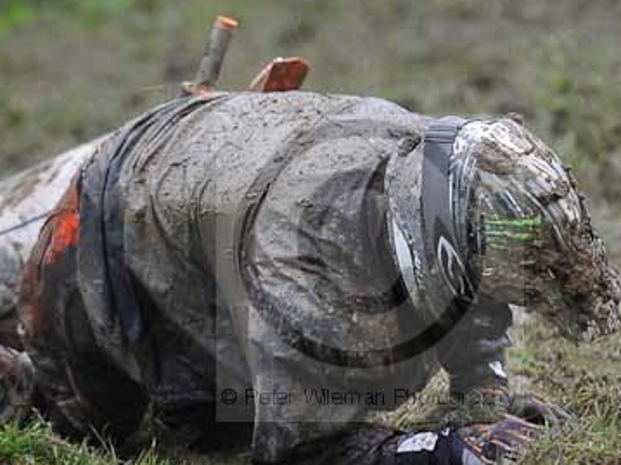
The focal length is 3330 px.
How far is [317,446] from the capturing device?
781cm

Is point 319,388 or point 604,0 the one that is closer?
point 319,388

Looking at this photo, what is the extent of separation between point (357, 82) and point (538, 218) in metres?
8.84

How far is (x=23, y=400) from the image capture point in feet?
29.7

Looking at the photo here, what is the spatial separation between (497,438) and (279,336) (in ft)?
2.16

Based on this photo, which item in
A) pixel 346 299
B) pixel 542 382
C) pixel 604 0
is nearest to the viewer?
pixel 346 299

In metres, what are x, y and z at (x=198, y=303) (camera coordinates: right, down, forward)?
(-0.27, 0.17, 8.15)

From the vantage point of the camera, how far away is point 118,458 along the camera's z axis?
8700mm

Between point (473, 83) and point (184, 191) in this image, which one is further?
point (473, 83)

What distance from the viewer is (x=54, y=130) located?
15.7m

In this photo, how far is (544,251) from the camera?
7.25m

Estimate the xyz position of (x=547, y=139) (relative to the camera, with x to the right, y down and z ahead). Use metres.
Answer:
(0.95, -0.37, 13.31)

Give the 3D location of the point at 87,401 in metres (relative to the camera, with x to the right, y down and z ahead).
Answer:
(-0.58, 0.44, 8.70)

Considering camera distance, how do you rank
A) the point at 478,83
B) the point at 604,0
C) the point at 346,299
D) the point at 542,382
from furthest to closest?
the point at 604,0, the point at 478,83, the point at 542,382, the point at 346,299

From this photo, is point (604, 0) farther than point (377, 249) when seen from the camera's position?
Yes

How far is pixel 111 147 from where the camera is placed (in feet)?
28.3

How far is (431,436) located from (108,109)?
329 inches

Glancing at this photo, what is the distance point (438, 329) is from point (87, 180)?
1159 millimetres

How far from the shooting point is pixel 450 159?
7224mm

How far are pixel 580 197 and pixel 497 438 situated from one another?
0.65 m

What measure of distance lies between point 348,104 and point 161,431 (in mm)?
1221

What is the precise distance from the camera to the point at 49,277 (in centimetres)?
852

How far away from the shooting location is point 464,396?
8241mm
